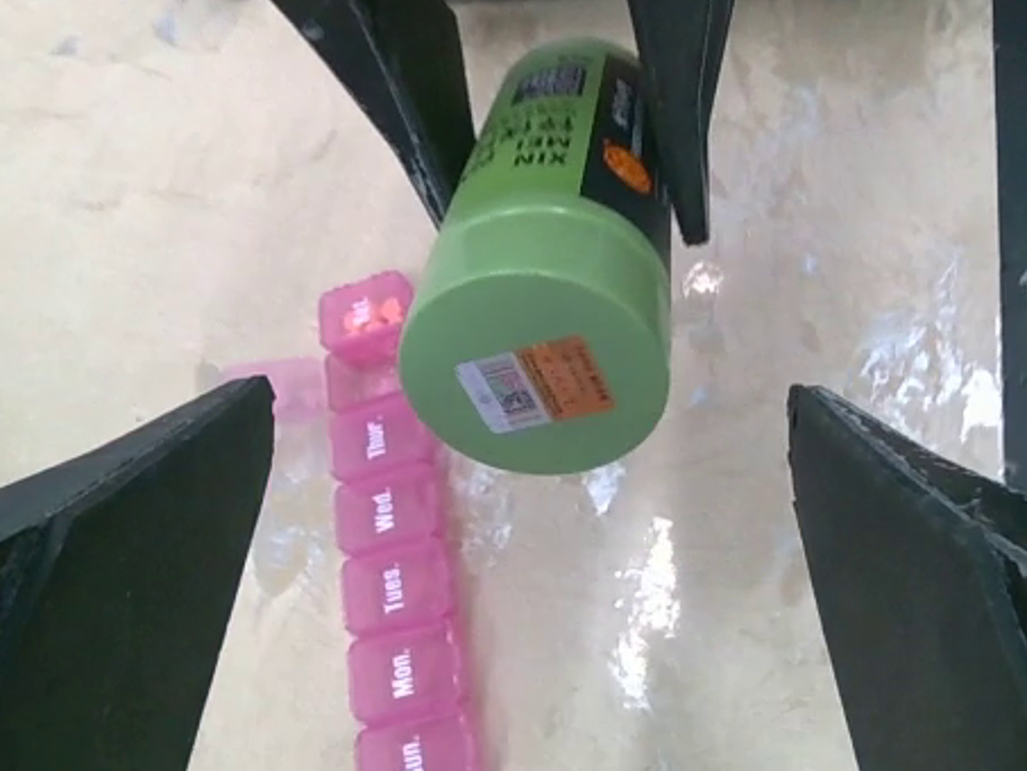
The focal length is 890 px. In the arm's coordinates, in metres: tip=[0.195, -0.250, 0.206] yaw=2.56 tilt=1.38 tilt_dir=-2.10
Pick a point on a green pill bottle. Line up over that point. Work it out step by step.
Green pill bottle: pixel (533, 343)
Spot straight below the gripper: (558, 444)
Error right in the picture: about 0.002 m
Error up in the picture: about 0.012 m
Picture right, in the arm's axes = (cos(yaw), sin(yaw)) = (cos(2.56), sin(2.56)) = (-0.836, 0.549)
Picture up, in the arm's axes = (-sin(yaw), cos(yaw)) = (-0.549, -0.836)
Move = error right * picture right + error up * picture up = 0.002 * (-0.836, 0.549) + 0.012 * (-0.549, -0.836) = (-0.008, -0.009) m
Goal = tip + move = (0.195, -0.250) + (-0.008, -0.009) = (0.187, -0.259) m
Length of the move = sqrt((-0.008)^2 + (-0.009)^2) = 0.012 m
Already lined up (within 0.02 m)? 0.012 < 0.02, so yes
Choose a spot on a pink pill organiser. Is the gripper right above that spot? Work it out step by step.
Pink pill organiser: pixel (418, 756)
Spot straight below the gripper: (558, 444)
Error right in the picture: about -0.093 m
Error up in the picture: about -0.047 m
Picture right, in the arm's axes = (cos(yaw), sin(yaw)) = (cos(2.56), sin(2.56)) = (-0.836, 0.549)
Picture up, in the arm's axes = (-sin(yaw), cos(yaw)) = (-0.549, -0.836)
Move = error right * picture right + error up * picture up = -0.093 * (-0.836, 0.549) + (-0.047) * (-0.549, -0.836) = (0.104, -0.012) m
Goal = tip + move = (0.195, -0.250) + (0.104, -0.012) = (0.299, -0.262) m
Length of the move = sqrt(0.104^2 + (-0.012)^2) = 0.105 m
Lined up (within 0.02 m)? 0.105 >= 0.02, so no
